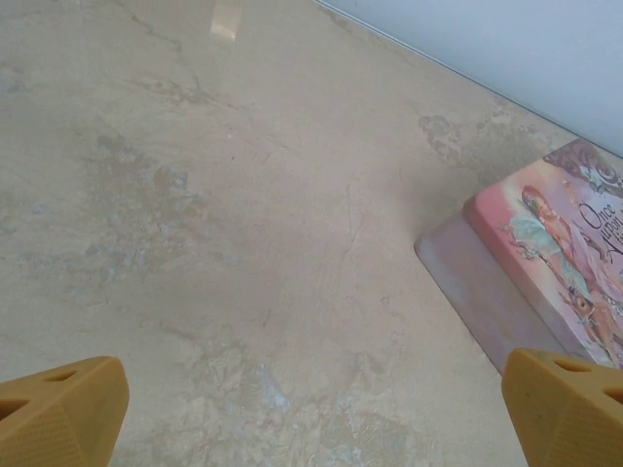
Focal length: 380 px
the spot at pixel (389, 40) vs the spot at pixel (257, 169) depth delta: 195 mm.
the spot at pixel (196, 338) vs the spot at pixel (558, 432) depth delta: 177 mm.
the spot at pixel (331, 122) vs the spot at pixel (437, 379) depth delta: 98 mm.
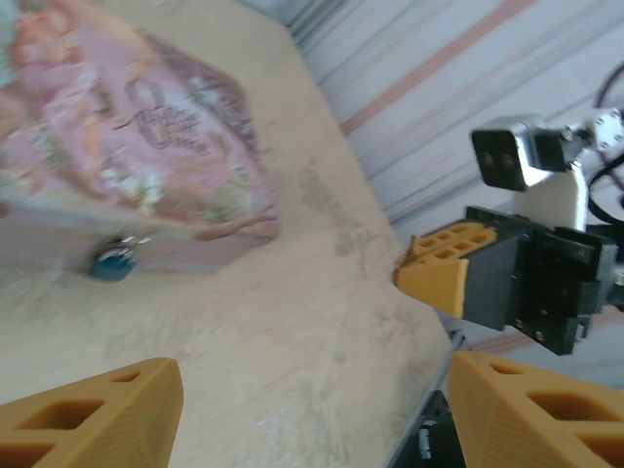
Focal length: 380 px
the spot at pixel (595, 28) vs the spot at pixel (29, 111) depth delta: 368 mm.
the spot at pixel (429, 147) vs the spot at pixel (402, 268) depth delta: 506 mm.
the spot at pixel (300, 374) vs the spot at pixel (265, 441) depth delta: 64 mm.
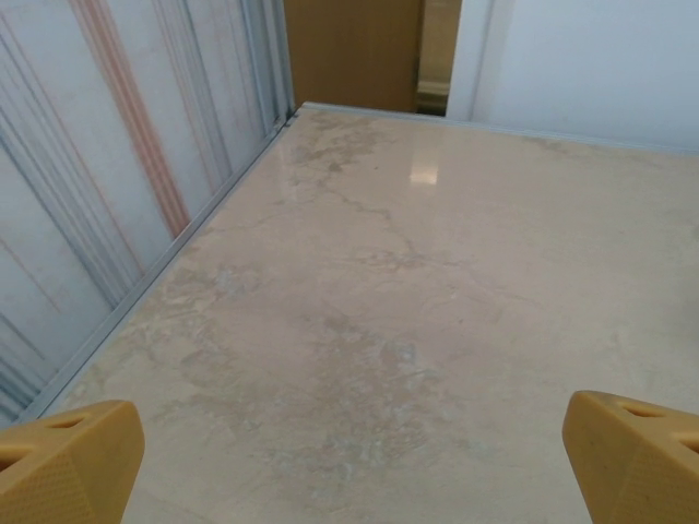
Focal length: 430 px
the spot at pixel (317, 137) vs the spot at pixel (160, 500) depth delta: 290 mm.
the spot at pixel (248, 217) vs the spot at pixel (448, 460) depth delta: 171 mm.
